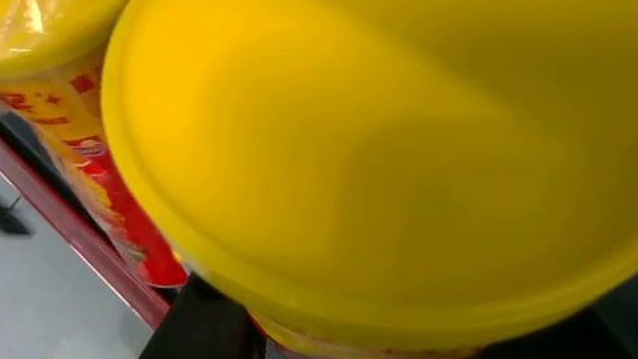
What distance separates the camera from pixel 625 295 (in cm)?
28.2

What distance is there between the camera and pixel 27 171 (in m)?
0.322

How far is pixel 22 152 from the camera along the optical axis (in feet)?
1.104

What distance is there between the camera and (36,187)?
0.318 metres

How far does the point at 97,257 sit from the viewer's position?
30.0 centimetres
